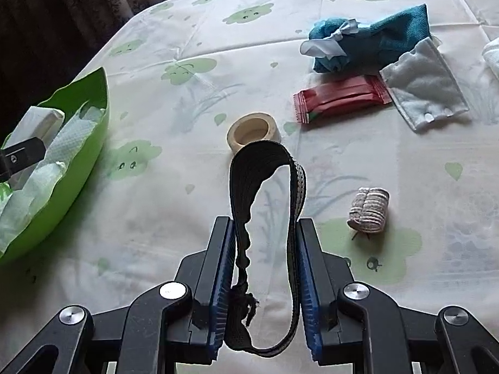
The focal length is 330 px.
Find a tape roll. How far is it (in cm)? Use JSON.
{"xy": [256, 126], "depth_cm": 24.4}
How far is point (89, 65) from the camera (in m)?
0.492
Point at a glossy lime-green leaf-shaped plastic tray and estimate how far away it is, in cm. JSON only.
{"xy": [90, 89], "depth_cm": 33.7}
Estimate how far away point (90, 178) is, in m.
0.274
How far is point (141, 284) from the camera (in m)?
0.186
